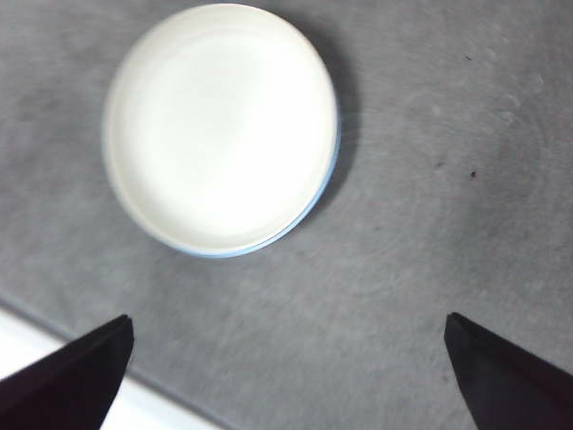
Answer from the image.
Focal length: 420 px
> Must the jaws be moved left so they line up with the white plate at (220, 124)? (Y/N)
Y
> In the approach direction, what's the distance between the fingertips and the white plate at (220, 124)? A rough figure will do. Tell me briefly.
The axial distance from the jaws to the white plate at (220, 124) is 28 centimetres.
